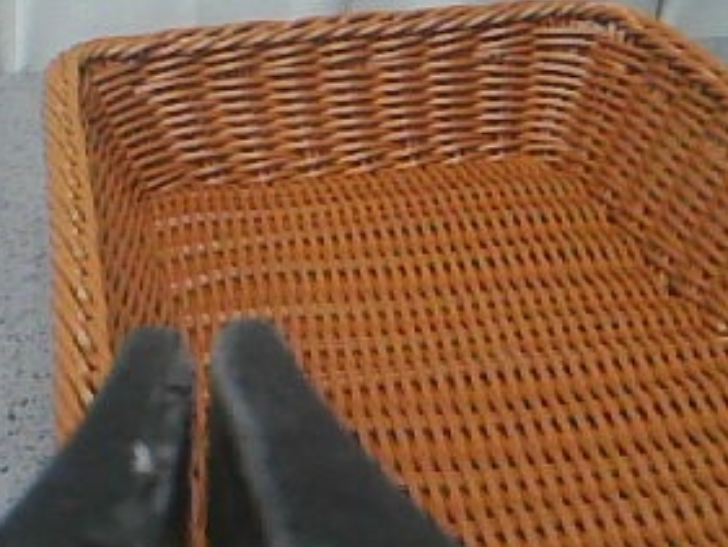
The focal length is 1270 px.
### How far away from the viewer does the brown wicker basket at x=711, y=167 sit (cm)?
44.8

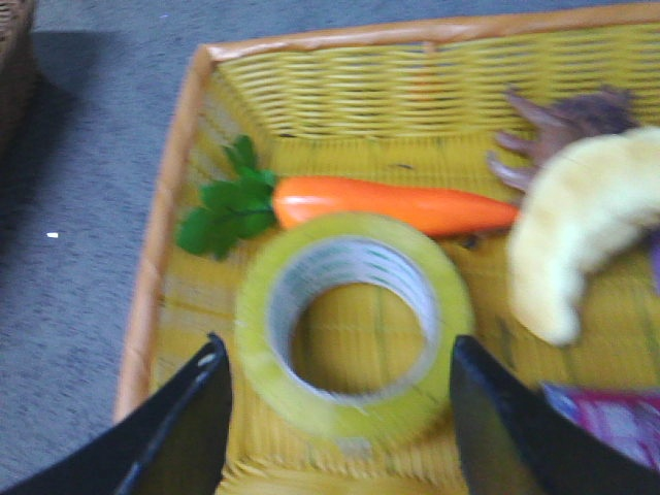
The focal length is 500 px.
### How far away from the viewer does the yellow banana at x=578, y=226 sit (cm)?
25.2

